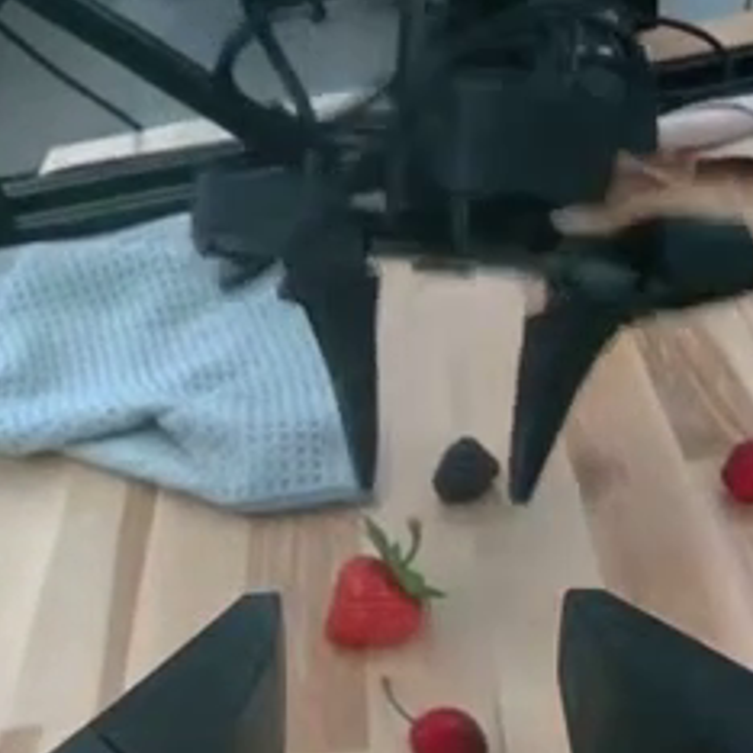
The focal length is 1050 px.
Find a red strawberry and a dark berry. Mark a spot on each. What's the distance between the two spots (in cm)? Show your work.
Red strawberry: pixel (381, 590), depth ≈ 36.0 cm
Dark berry: pixel (468, 471), depth ≈ 41.2 cm
Gap across the image ≈ 5.4 cm
Depth gap = 41.2 − 36.0 = 5.2 cm
Distance = √(gap across the image² + depth gap²) = √(5.4² + 5.2²) = 7.5 cm
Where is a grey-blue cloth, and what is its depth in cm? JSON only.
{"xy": [88, 352], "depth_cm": 53.6}
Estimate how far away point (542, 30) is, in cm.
30.0
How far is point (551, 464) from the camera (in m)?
0.43
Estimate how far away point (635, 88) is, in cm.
28.0
